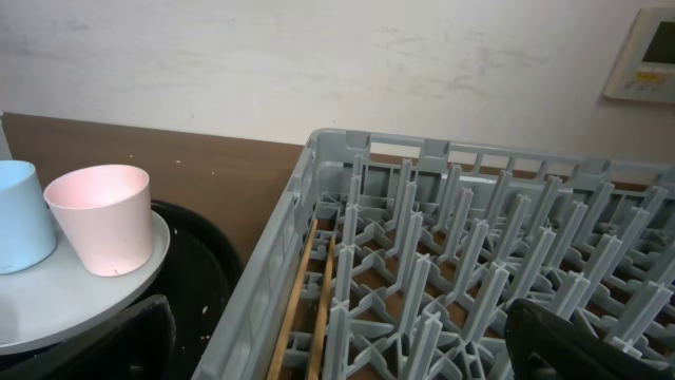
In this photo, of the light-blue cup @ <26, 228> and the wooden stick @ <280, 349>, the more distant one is the light-blue cup.
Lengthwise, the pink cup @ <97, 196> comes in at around 4.0 inches.
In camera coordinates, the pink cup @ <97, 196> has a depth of 12.6 inches.
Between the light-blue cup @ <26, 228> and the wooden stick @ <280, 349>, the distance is 10.1 inches.
